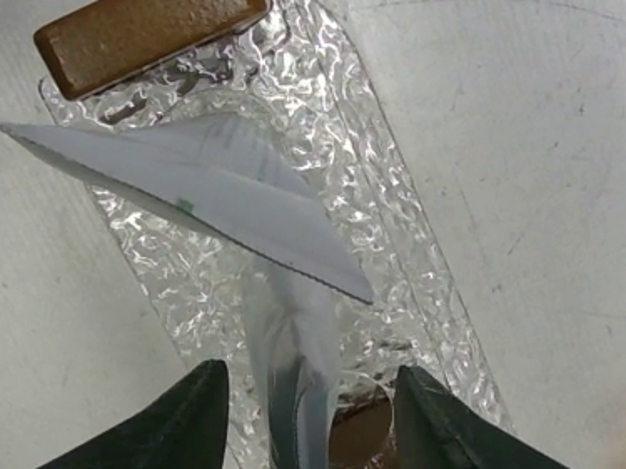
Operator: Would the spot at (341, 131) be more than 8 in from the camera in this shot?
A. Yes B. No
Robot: A
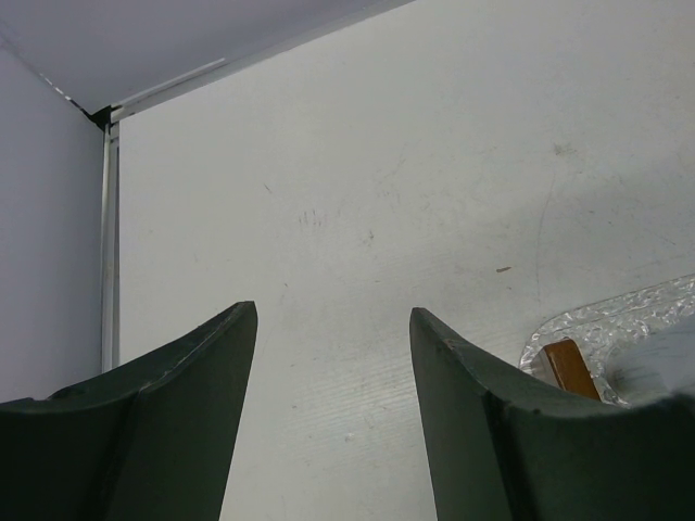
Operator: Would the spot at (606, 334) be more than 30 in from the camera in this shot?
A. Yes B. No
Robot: B
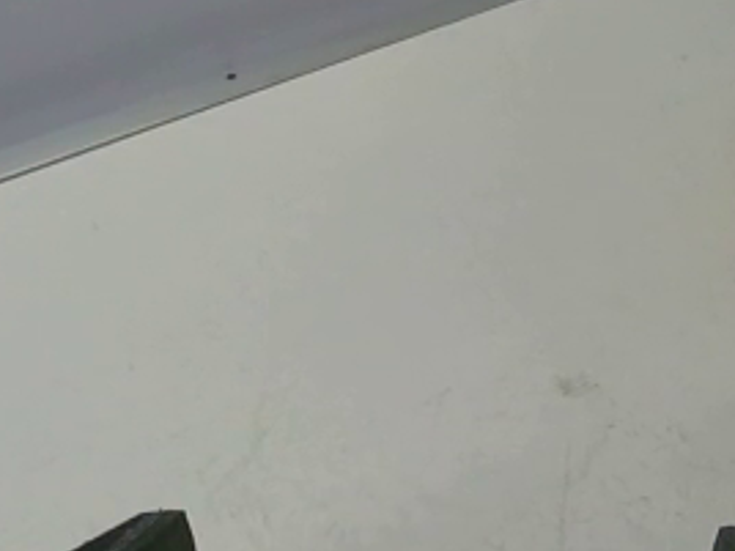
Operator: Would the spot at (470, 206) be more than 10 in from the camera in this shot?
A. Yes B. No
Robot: A
